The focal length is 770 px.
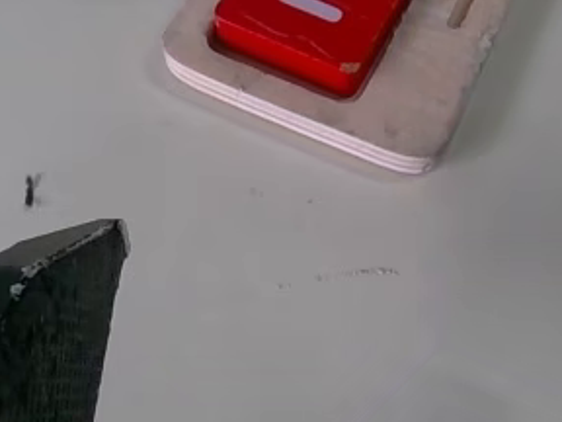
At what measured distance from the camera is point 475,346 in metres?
0.130

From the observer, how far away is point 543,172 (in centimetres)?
14.3

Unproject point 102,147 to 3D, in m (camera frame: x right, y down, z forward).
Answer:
(-0.032, -0.012, 0.144)

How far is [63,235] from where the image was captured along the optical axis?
0.089m

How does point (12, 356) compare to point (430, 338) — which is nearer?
point (12, 356)

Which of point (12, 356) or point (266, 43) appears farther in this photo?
point (266, 43)

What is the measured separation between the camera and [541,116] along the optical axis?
0.147m

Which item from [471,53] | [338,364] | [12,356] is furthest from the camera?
[471,53]

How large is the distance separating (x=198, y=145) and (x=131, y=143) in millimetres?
12

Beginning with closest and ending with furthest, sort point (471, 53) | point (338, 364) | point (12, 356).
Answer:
point (12, 356)
point (338, 364)
point (471, 53)

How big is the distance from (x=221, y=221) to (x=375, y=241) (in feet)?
0.092

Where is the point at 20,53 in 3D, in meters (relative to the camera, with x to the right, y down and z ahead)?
(-0.050, -0.031, 0.152)

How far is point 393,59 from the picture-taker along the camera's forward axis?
5.87 inches

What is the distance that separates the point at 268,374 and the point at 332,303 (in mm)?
17

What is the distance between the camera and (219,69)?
147mm

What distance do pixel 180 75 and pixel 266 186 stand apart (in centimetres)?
2.8

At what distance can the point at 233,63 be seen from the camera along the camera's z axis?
0.148 m

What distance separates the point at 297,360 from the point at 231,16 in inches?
2.59

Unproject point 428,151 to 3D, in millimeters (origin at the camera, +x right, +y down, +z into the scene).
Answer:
(28, -11, 143)

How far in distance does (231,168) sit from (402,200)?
0.032 meters

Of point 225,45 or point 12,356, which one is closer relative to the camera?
point 12,356

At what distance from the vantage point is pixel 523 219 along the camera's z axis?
140 millimetres

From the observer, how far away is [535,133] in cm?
14.6
